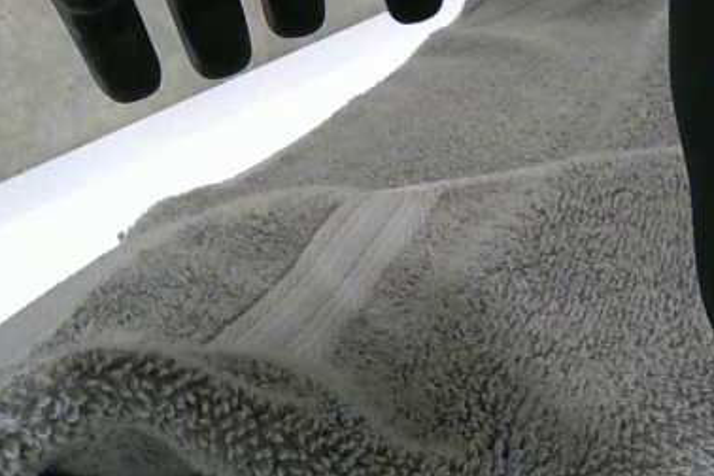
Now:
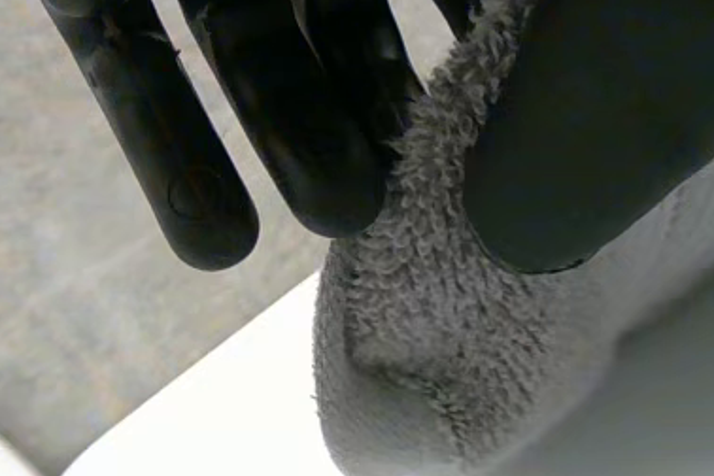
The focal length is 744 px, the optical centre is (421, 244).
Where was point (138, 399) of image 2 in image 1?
out of view
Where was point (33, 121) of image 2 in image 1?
out of view
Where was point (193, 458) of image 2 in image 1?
out of view
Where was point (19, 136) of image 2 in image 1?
out of view
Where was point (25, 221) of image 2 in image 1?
out of view
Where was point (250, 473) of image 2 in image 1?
out of view
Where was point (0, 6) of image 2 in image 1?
out of view
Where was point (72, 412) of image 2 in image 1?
out of view
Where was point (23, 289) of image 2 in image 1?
out of view
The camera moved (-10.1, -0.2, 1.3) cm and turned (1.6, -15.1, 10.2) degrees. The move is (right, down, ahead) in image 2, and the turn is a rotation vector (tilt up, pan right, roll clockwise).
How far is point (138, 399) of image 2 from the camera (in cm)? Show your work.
In image 1: out of view, so can't triangulate
Depth: about 67.9 cm
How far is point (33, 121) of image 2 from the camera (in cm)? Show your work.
In image 1: out of view, so can't triangulate
Depth: about 61.1 cm
